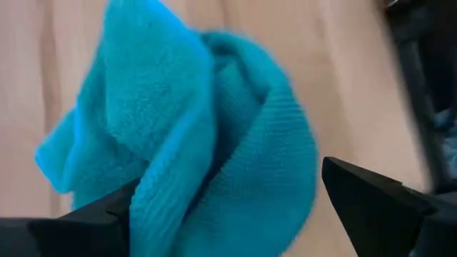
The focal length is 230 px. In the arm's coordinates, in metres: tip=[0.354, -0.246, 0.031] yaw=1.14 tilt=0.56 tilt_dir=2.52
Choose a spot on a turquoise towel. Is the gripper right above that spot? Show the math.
Turquoise towel: at (213, 126)
Where the gripper would land: (251, 171)
Gap right in the picture ≈ -0.020 m
Gap up in the picture ≈ 0.015 m
Picture right, in the arm's axes = (cos(yaw), sin(yaw)) = (cos(1.14), sin(1.14)) = (0.418, 0.909)
Picture up, in the arm's axes = (-sin(yaw), cos(yaw)) = (-0.909, 0.418)
Move = gap right · picture right + gap up · picture up = -0.020 · (0.418, 0.909) + 0.015 · (-0.909, 0.418) = (-0.022, -0.012) m
New position = tip + move = (0.354, -0.246) + (-0.022, -0.012) = (0.332, -0.258) m
Length of the move = √((-0.022)² + (-0.012)²) = 0.025 m
Lined up (within 0.02 m)? 0.025 ≥ 0.02, so no
